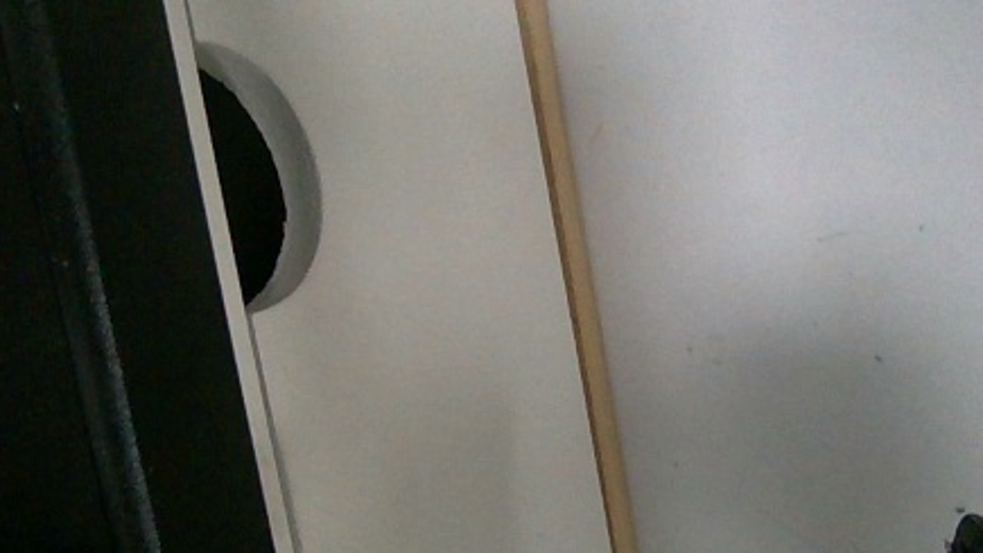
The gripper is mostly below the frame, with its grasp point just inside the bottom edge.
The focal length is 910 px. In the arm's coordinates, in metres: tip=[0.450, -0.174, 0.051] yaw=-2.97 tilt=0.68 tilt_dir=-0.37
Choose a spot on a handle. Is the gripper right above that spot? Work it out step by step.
Handle: at (3, 348)
Spot straight below the gripper: (823, 349)
Offset right in the image ≈ -0.033 m
Offset up in the image ≈ 0.023 m
Image right, in the arm's axes = (cos(yaw), sin(yaw)) = (cos(-2.97), sin(-2.97)) = (-0.985, -0.171)
Image up, in the arm's axes = (-sin(yaw), cos(yaw)) = (0.171, -0.985)
Move = offset right × image right + offset up × image up = -0.033 × (-0.985, -0.171) + 0.023 × (0.171, -0.985) = (0.036, -0.017) m
New position = tip + move = (0.450, -0.174) + (0.036, -0.017) = (0.486, -0.191) m
Length of the move = √(0.036² + (-0.017)²) = 0.040 m
Lined up (within 0.02 m)? 0.040 ≥ 0.02, so no
